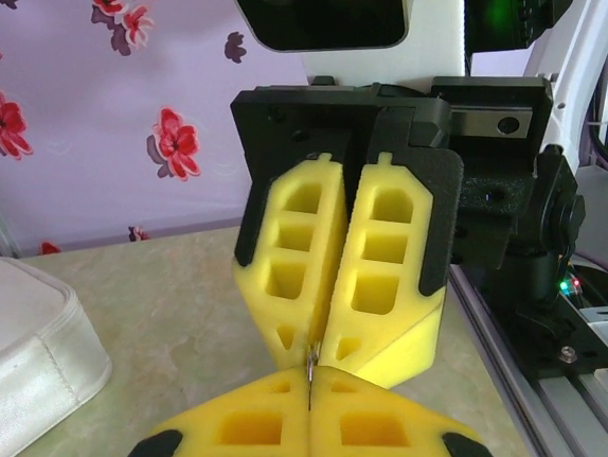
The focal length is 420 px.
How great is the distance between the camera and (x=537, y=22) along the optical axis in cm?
20.6

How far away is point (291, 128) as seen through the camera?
0.136 metres

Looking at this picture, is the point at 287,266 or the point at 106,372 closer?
the point at 287,266

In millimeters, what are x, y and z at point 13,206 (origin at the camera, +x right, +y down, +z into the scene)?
(-513, -39, 729)

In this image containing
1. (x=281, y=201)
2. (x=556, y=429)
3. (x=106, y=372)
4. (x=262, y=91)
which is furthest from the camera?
(x=106, y=372)

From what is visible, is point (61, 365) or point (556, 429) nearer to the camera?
point (556, 429)

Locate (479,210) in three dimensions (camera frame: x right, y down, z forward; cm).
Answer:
(6.0, -0.6, 14.3)

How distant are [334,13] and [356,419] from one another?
96 mm

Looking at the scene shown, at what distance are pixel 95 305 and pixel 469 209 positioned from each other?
0.523m

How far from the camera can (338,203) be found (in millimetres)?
117

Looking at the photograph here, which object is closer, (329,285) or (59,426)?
(329,285)

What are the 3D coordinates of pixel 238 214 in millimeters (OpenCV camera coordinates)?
(-115, -24, 735)

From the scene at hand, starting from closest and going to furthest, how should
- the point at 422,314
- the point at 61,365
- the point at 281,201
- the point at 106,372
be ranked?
the point at 422,314, the point at 281,201, the point at 61,365, the point at 106,372

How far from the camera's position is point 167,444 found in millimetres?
61

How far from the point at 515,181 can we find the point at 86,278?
2.030ft

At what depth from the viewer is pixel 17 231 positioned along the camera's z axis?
752 mm

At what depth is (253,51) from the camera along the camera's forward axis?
2.027ft

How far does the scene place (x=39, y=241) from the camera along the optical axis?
29.99 inches

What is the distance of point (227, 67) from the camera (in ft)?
2.062

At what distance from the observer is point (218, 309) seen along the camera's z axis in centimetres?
48.4

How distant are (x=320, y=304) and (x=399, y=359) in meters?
0.024

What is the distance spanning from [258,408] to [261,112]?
95 millimetres

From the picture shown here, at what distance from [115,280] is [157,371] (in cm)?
22.7
